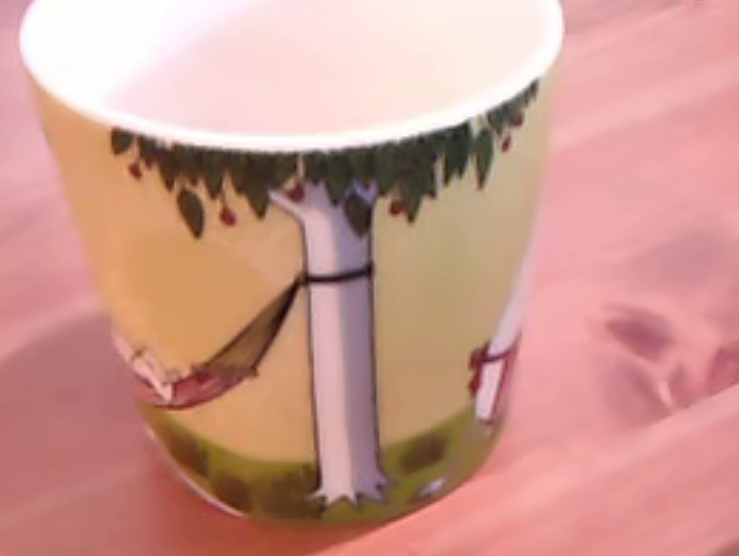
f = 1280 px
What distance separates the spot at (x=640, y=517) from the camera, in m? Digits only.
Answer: 0.224
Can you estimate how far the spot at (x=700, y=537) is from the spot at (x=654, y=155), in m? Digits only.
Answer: 0.130
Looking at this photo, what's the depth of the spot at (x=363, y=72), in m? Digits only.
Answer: 0.247
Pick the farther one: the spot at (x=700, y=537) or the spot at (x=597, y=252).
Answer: spot at (x=597, y=252)
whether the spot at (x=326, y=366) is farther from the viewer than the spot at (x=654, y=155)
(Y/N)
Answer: N.
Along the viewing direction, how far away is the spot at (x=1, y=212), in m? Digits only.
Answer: 0.312
